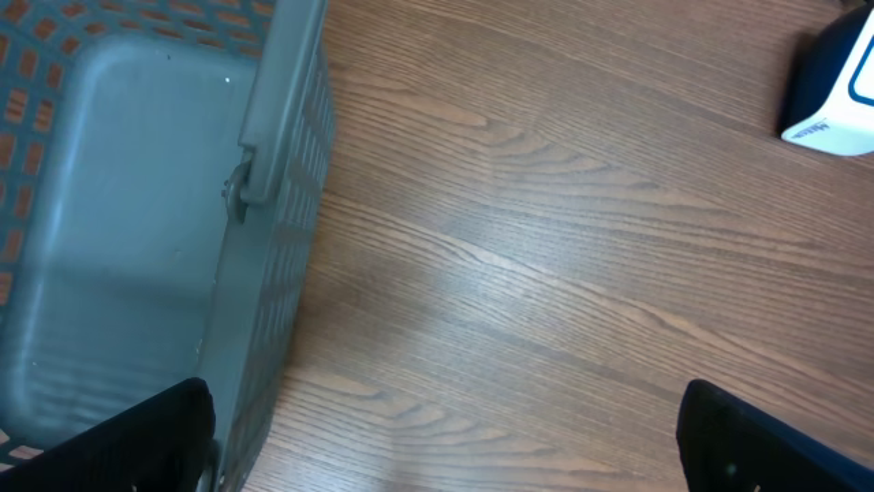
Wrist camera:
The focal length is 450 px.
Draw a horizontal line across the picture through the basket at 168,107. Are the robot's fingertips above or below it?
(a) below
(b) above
a
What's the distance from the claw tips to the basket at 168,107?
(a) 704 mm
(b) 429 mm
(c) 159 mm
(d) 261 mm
b
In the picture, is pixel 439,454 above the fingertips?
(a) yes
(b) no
b
